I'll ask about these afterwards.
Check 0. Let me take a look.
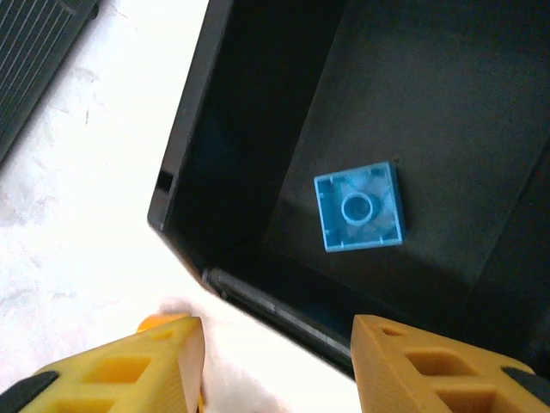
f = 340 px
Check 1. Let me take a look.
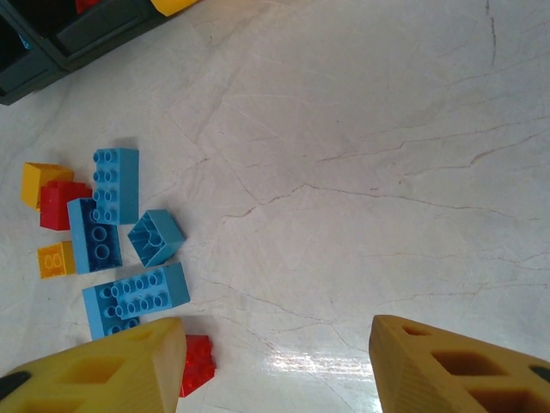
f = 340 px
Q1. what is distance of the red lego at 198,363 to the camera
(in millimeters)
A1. 239 millimeters

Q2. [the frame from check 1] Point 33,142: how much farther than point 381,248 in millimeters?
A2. 189 millimeters

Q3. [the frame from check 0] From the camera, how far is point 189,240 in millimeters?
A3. 127 millimeters

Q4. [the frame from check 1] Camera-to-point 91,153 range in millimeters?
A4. 323 millimeters

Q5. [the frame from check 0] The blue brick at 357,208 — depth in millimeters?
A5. 140 millimeters

